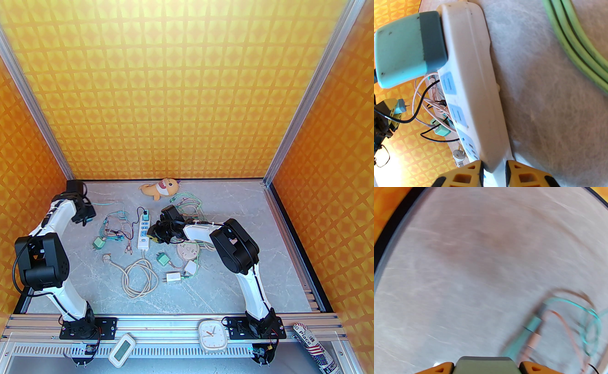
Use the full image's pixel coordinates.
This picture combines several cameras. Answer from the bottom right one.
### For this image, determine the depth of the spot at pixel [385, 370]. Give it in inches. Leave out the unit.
7.2

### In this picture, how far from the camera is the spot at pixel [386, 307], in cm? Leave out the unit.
19.1

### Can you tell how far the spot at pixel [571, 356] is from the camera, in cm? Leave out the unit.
20.6

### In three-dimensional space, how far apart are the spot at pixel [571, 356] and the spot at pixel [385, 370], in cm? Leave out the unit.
32.4

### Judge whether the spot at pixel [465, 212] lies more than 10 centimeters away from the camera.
yes

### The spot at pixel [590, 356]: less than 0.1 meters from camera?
no

